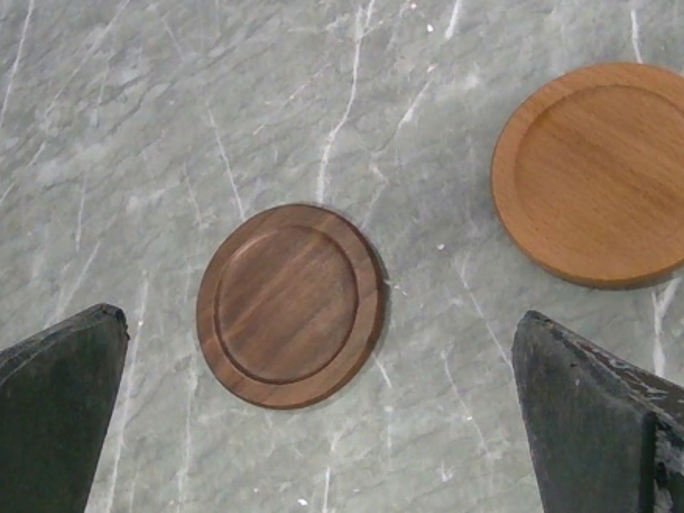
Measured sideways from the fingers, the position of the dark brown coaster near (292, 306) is 1.7 centimetres left.
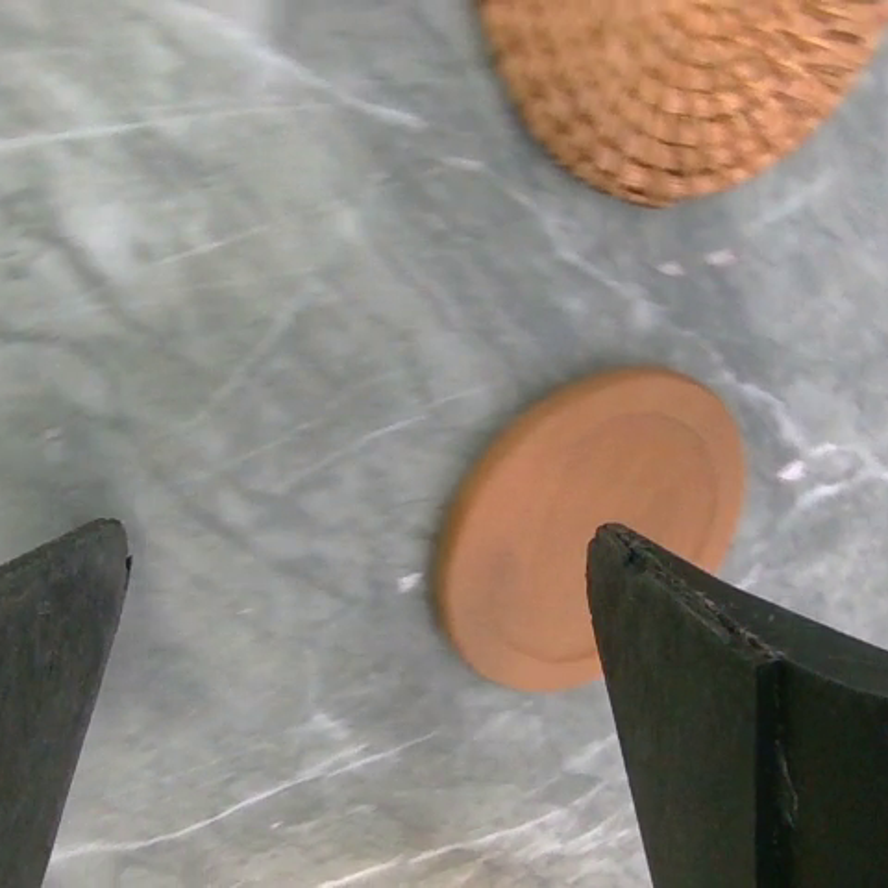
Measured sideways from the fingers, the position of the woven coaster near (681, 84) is 6.4 centimetres right.
